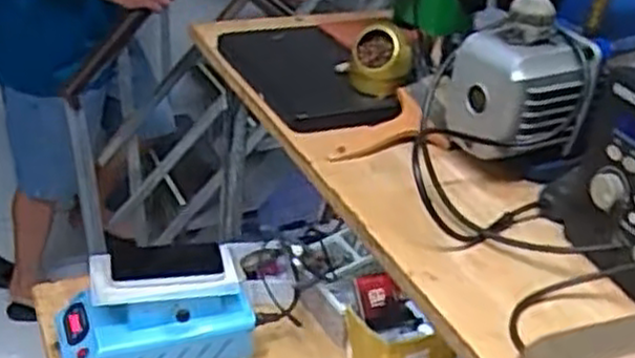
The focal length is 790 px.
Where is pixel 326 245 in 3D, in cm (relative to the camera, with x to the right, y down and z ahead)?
(1.5, 10.3, 123.2)

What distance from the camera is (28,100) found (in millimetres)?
2043

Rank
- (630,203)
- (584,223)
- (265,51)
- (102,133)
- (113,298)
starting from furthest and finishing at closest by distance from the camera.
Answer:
1. (102,133)
2. (265,51)
3. (113,298)
4. (584,223)
5. (630,203)

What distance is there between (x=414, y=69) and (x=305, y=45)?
0.249 meters

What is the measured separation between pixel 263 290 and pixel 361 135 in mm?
462

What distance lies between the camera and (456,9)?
0.850 meters

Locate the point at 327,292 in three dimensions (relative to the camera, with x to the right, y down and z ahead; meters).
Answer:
(0.015, 0.166, 1.152)

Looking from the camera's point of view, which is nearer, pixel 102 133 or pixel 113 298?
pixel 113 298

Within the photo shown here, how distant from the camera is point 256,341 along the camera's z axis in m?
1.145

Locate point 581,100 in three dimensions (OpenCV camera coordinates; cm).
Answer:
(24.7, -7.4, 74.2)

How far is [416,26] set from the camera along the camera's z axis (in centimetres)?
90.0

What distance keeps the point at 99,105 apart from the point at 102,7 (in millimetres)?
335

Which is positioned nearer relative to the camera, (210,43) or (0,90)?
(210,43)

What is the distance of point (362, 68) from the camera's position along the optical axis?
0.865 m

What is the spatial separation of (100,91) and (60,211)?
0.448 metres

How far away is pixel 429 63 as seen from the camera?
89.7 centimetres

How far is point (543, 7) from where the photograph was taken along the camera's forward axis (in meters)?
0.712

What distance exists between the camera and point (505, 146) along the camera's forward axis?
2.417 feet

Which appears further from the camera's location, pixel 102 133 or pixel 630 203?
pixel 102 133

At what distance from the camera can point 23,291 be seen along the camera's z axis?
2.441m

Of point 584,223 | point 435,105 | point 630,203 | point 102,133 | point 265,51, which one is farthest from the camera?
point 102,133

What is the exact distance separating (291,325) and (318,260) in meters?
0.109

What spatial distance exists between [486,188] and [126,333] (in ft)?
1.713
